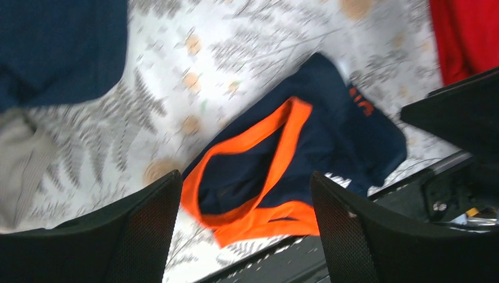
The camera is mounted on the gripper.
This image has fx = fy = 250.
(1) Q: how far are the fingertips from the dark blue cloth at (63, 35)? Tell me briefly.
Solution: Close to 17.8 cm.
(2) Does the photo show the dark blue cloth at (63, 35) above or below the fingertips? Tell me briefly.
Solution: In the photo, the dark blue cloth at (63, 35) is above the fingertips.
